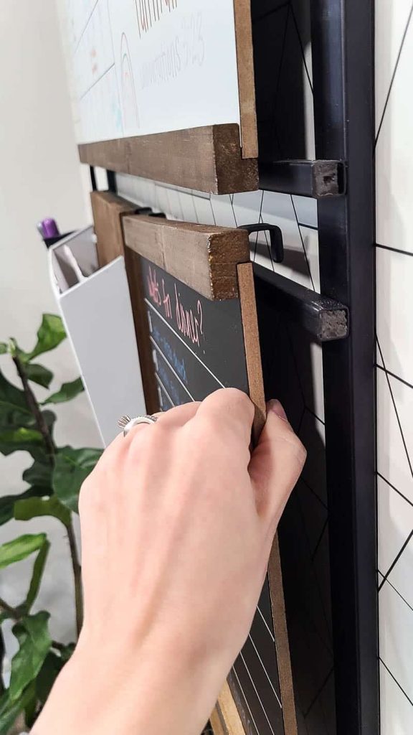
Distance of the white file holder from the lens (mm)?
939
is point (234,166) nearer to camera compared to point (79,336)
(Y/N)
Y
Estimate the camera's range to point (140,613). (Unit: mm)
487
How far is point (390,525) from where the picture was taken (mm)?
574
